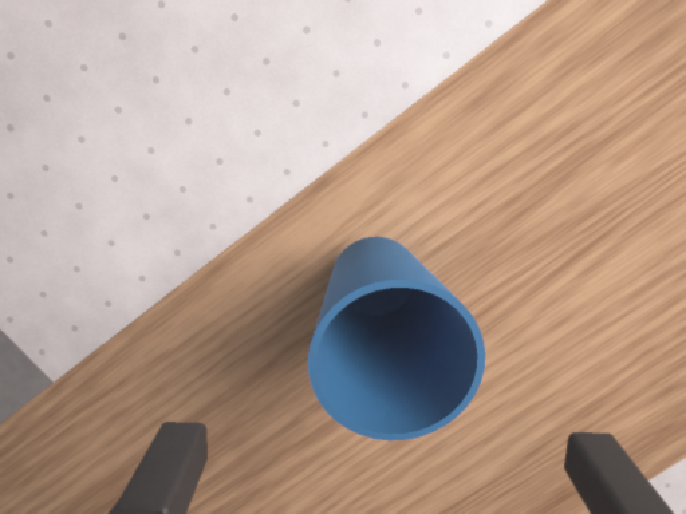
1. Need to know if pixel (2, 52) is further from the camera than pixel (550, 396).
No
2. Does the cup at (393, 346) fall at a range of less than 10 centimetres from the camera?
No
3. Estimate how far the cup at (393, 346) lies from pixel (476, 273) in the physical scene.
The distance is about 6.6 centimetres.
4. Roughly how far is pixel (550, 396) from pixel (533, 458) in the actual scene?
About 4.2 centimetres, straight-line.
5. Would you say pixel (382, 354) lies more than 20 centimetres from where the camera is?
Yes
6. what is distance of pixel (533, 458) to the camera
Looks like 34.4 centimetres.
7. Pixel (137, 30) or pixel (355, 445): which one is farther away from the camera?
That would be pixel (355, 445).
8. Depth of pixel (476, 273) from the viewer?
31.0 centimetres or so.
